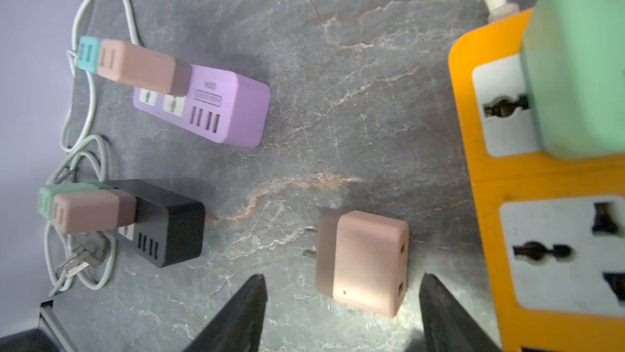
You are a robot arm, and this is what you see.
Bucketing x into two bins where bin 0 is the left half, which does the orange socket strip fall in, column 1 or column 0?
column 1

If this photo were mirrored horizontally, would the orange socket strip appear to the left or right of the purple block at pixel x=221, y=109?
left

